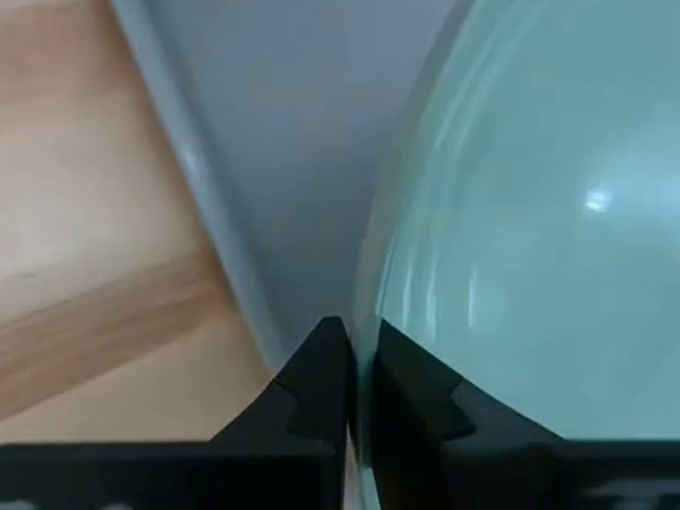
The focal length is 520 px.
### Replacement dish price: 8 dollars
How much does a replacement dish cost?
8 dollars

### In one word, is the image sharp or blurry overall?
Blurry

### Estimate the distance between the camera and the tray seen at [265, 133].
Roughly 21.1 centimeters from the viewpoint.

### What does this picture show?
A black two-fingered gripper closes around the rim of a shiny pale green dish, with a grey surface and light wood beside it.

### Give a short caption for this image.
Gripper holding a pale green dish's rim

